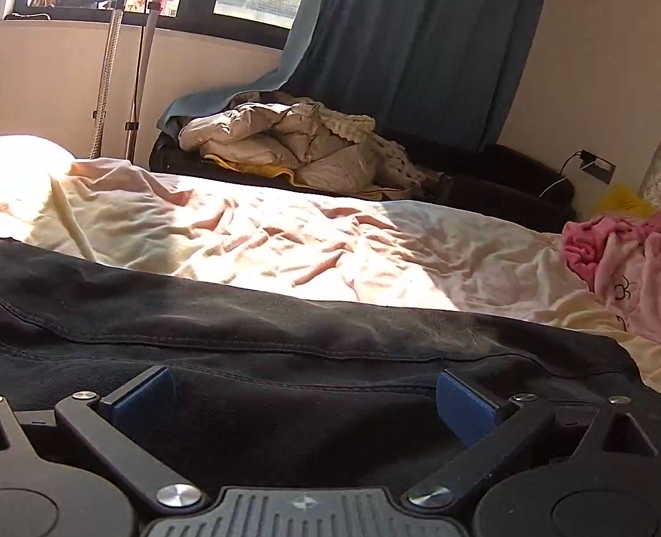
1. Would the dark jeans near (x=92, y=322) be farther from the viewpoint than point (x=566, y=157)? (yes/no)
no
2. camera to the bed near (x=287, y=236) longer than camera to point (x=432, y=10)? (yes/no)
no
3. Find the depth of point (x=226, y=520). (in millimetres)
53mm
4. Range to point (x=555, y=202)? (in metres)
1.58m
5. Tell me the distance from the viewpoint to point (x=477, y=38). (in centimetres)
179cm
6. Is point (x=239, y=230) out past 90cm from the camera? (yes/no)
no
